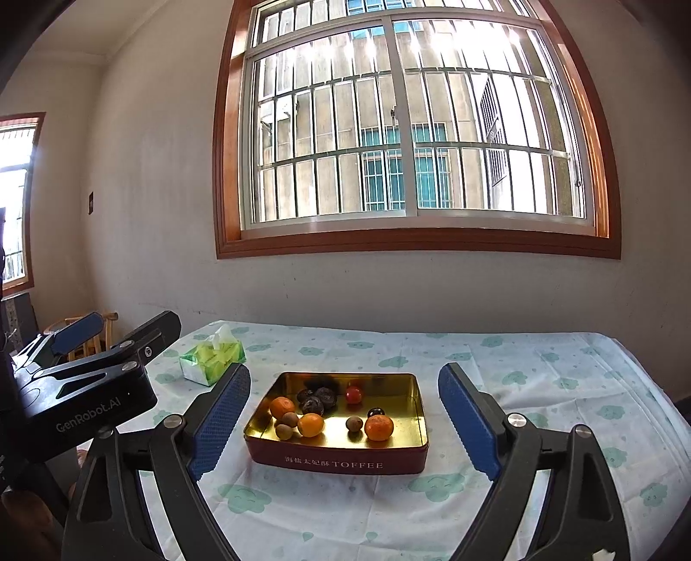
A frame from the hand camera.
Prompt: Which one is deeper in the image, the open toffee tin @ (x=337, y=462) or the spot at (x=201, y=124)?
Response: spot at (x=201, y=124)

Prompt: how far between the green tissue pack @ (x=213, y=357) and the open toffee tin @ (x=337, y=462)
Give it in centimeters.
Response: 36.4

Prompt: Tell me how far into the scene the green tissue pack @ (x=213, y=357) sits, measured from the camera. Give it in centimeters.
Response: 51.0

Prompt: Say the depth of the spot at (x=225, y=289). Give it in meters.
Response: 1.051

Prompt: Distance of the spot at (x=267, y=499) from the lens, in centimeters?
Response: 23.7

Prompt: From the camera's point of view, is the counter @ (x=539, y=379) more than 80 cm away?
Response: no

